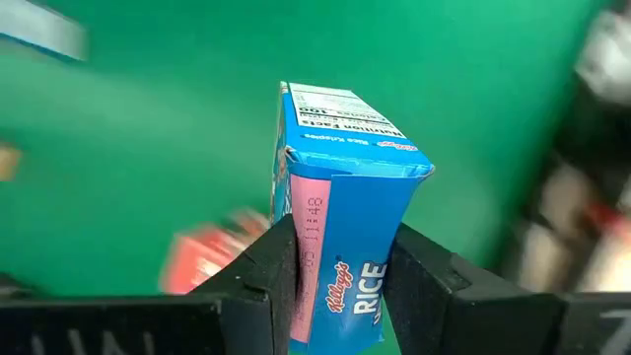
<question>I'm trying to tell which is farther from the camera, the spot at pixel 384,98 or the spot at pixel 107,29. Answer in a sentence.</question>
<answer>Between the spot at pixel 107,29 and the spot at pixel 384,98, the one that lies farther from the camera is the spot at pixel 107,29.</answer>
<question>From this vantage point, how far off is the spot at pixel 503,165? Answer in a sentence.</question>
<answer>Along the camera's viewing axis, the spot at pixel 503,165 is 0.276 metres out.</answer>
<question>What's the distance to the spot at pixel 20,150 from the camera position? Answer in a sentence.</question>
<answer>Along the camera's viewing axis, the spot at pixel 20,150 is 0.403 metres out.</answer>
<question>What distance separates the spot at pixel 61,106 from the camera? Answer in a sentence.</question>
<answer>The estimated depth of the spot at pixel 61,106 from the camera is 0.384 metres.</answer>
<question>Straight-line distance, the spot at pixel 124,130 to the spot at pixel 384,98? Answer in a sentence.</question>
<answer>The straight-line distance between the spot at pixel 124,130 and the spot at pixel 384,98 is 0.290 metres.</answer>
